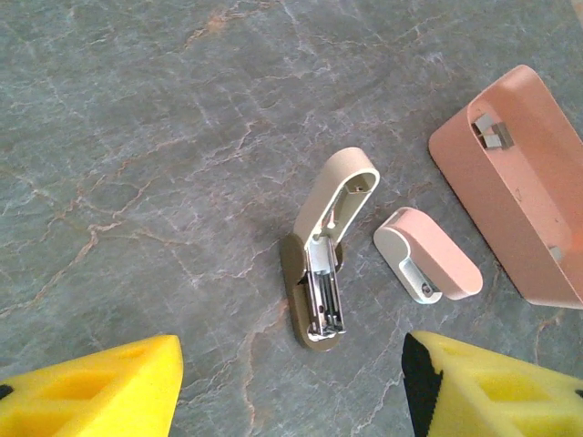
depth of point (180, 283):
18.0cm
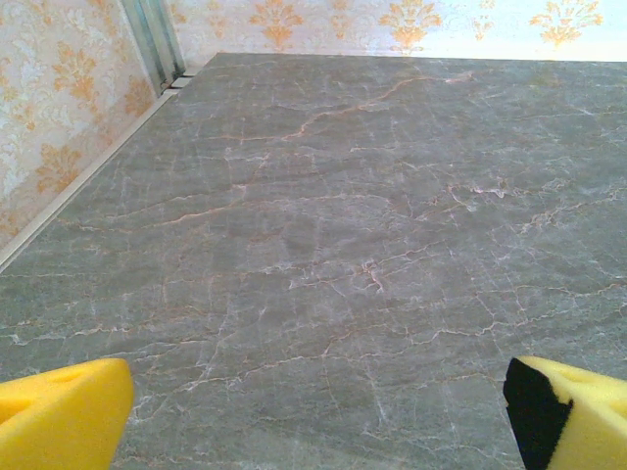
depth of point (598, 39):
36.3cm
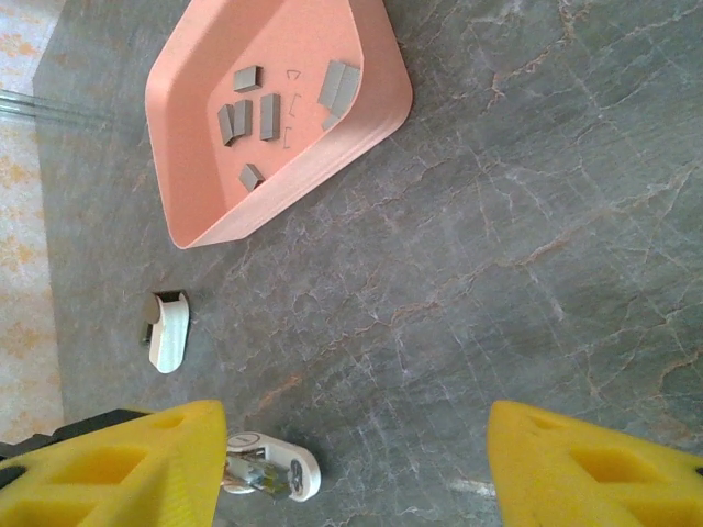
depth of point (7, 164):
72.5cm
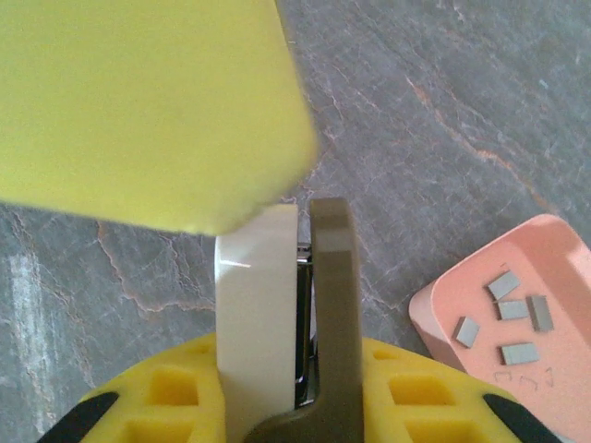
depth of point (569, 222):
30.9cm
